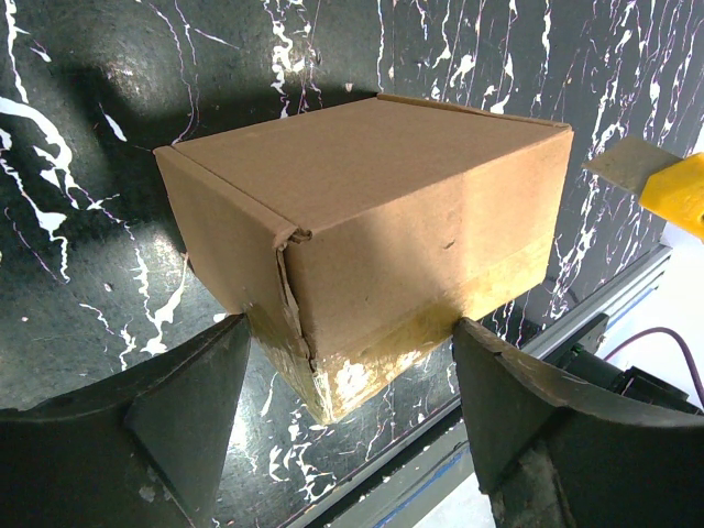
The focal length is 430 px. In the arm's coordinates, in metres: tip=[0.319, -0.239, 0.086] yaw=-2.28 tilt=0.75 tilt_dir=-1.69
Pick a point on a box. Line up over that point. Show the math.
Box: pixel (367, 222)
Going straight down, the gripper lands at: (348, 323)
Gap right in the picture ≈ -0.014 m (as if seen from straight overhead; perspective puts the point's pixel right of the landing spot)
Gap up in the picture ≈ 0.049 m
Picture right, in the arm's axes = (cos(yaw), sin(yaw)) = (cos(-2.28), sin(-2.28)) = (-0.651, -0.759)
Picture up, in the arm's axes = (-sin(yaw), cos(yaw)) = (0.759, -0.651)
Move = gap right * picture right + gap up * picture up = -0.014 * (-0.651, -0.759) + 0.049 * (0.759, -0.651) = (0.046, -0.021) m
Goal = tip + move = (0.319, -0.239) + (0.046, -0.021) = (0.365, -0.260) m
Length of the move = sqrt(0.046^2 + (-0.021)^2) = 0.051 m
Lined up already (within 0.02 m)? 0.051 >= 0.02, so no
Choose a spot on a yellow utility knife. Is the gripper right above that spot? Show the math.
Yellow utility knife: pixel (666, 182)
Going straight down, the gripper lands at: (348, 323)
Gap right in the picture ≈ 0.080 m
Gap up in the picture ≈ 0.051 m
Picture right, in the arm's axes = (cos(yaw), sin(yaw)) = (cos(-2.28), sin(-2.28)) = (-0.651, -0.759)
Picture up, in the arm's axes = (-sin(yaw), cos(yaw)) = (0.759, -0.651)
Move = gap right * picture right + gap up * picture up = 0.080 * (-0.651, -0.759) + 0.051 * (0.759, -0.651) = (-0.013, -0.094) m
Goal = tip + move = (0.319, -0.239) + (-0.013, -0.094) = (0.306, -0.333) m
Length of the move = sqrt((-0.013)^2 + (-0.094)^2) = 0.095 m
Lined up (within 0.02 m)? 0.095 >= 0.02, so no
